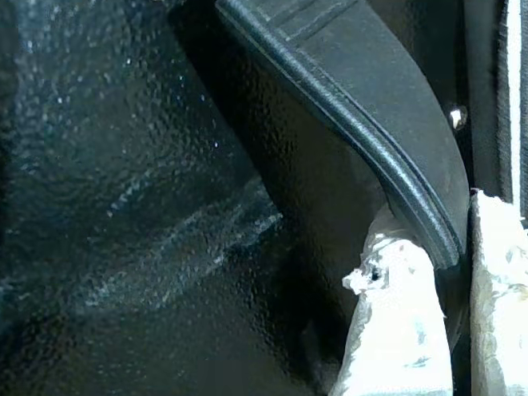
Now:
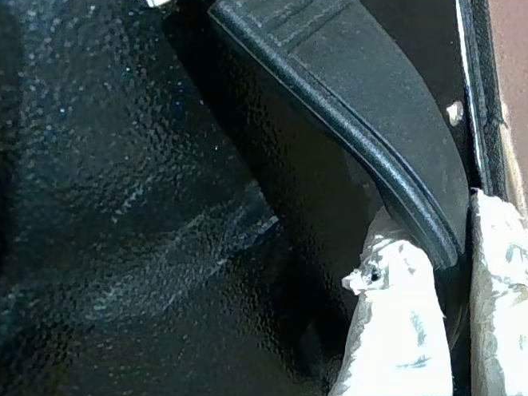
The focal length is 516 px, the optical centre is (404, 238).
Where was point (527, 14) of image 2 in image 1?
out of view
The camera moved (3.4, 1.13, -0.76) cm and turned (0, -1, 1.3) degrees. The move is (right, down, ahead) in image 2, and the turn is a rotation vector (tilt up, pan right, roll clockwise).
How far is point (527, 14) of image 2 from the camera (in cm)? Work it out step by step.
In image 1: out of view, so can't triangulate
Depth: about 32.7 cm
